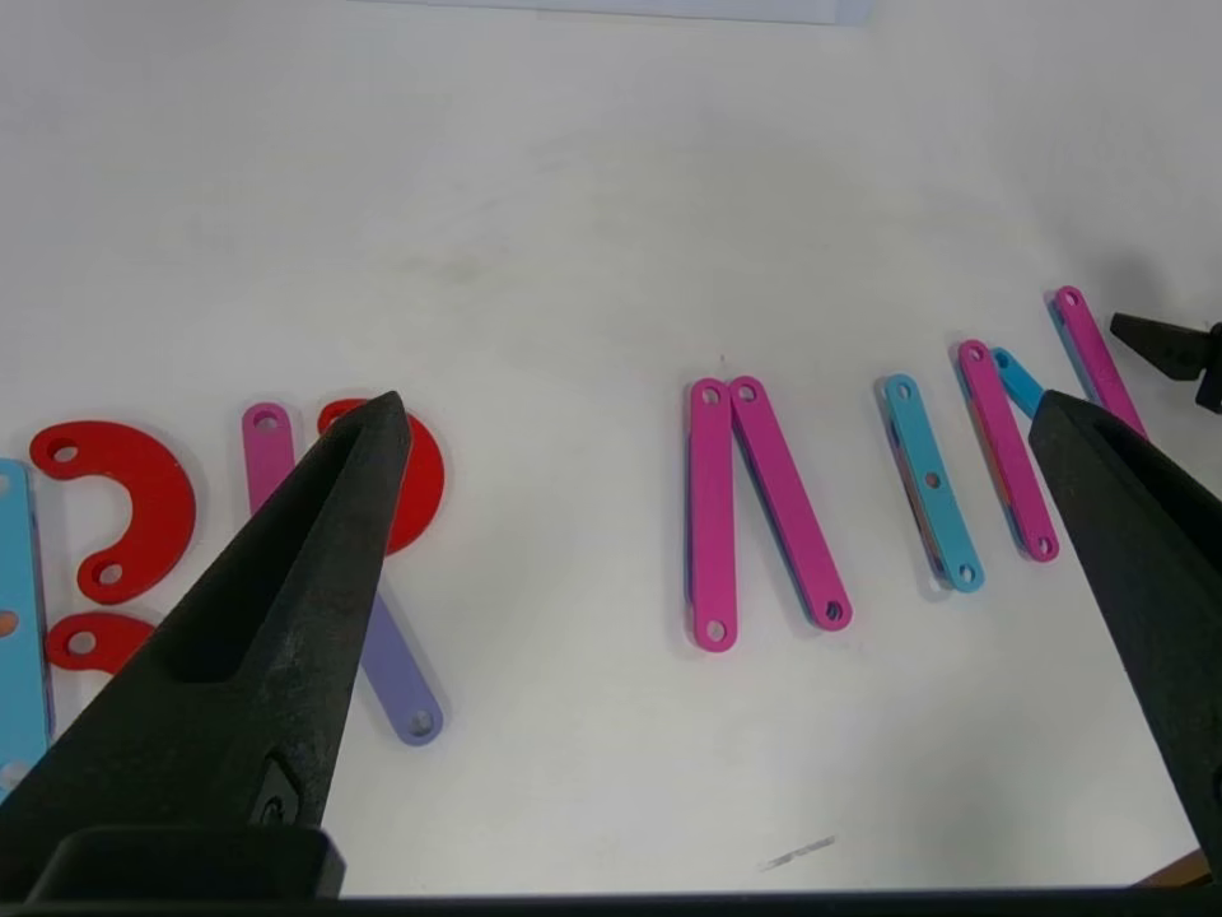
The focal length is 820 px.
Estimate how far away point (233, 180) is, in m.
0.368
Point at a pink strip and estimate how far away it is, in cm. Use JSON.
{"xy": [1003, 460], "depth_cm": 44.5}
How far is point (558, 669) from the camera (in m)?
0.342
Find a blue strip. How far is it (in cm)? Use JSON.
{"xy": [952, 552], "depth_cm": 41.2}
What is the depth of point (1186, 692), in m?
0.087
